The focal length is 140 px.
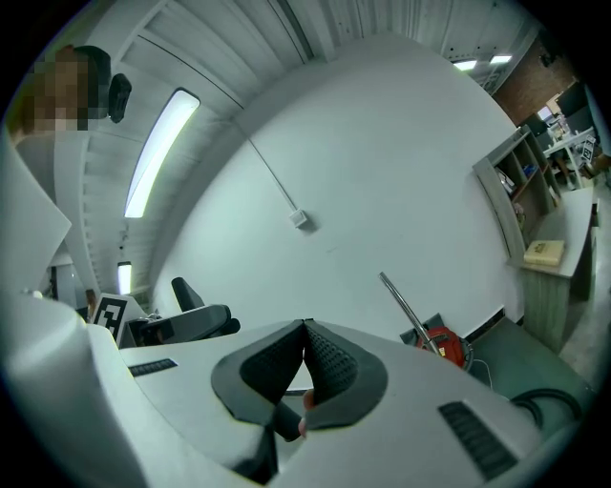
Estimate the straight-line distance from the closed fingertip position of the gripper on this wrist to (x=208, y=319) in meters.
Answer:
0.103

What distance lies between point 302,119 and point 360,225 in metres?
0.867

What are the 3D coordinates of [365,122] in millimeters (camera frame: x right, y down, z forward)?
(381, -789, 720)

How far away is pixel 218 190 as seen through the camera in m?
1.123

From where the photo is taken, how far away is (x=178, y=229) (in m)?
1.392

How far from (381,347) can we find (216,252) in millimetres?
1380

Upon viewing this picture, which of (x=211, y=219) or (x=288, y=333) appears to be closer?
(x=288, y=333)

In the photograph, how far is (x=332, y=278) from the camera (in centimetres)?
85.2

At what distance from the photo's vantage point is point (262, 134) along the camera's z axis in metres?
0.954

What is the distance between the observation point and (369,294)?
78.6 centimetres

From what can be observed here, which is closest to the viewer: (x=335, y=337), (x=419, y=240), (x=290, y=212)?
(x=335, y=337)

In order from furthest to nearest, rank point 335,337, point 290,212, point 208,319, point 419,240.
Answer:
point 290,212 > point 419,240 > point 208,319 > point 335,337

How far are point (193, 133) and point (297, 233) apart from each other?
139.1cm

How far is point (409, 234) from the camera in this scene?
27.56 inches

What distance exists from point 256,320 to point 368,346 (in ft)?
4.029

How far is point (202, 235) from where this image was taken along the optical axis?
121.8 centimetres

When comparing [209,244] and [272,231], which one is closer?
[272,231]

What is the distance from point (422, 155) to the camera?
63.2cm

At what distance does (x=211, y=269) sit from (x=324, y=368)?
1.442 meters

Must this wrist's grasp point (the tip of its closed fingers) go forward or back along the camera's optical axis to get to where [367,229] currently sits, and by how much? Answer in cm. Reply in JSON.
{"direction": "forward", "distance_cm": 66.8}

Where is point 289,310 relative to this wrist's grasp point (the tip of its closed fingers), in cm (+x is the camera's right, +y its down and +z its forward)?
(-10.5, 40.6, 85.3)

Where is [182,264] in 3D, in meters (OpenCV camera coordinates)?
(-1.443, 0.227, 1.385)

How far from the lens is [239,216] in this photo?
41.44 inches

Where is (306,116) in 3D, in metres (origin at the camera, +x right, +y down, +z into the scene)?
(0.009, -0.927, 0.834)

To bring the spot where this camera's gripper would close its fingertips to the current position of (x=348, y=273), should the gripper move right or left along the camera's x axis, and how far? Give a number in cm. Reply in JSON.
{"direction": "right", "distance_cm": 26.1}

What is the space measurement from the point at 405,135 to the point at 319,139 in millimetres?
548

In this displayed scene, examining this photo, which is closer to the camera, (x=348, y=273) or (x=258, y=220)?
(x=348, y=273)
